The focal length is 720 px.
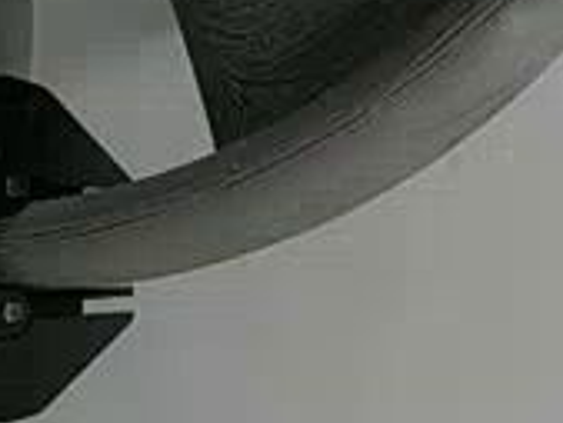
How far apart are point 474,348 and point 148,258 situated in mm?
230

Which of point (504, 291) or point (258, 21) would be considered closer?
point (258, 21)

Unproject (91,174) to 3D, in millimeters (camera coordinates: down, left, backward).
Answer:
(-6, 34, -140)

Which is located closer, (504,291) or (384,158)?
(384,158)

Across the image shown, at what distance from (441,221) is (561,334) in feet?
0.250

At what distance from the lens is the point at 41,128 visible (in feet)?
0.429

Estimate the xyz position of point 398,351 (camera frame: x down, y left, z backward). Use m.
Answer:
(0.065, -0.054, -0.328)

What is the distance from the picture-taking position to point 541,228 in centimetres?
31.3

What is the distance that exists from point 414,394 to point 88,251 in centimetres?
23.6

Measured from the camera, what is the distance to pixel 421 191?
32.6cm

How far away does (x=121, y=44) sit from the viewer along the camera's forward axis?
35.6 cm

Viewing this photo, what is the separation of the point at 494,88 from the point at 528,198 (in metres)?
0.221

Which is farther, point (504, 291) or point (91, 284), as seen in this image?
point (504, 291)

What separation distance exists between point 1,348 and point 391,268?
0.744ft

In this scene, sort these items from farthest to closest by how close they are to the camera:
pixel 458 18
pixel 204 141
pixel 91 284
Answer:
1. pixel 204 141
2. pixel 91 284
3. pixel 458 18

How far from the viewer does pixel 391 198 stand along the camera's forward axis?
32.8 centimetres

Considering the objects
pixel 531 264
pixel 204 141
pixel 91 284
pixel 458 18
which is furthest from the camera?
pixel 204 141

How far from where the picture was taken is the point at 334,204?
117mm

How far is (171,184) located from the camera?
118 millimetres

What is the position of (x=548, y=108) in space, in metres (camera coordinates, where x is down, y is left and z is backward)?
(-0.047, -0.120, -0.313)

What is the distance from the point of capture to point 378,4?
0.135 meters

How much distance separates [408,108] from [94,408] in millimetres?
293

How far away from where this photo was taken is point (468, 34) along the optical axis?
0.106 m
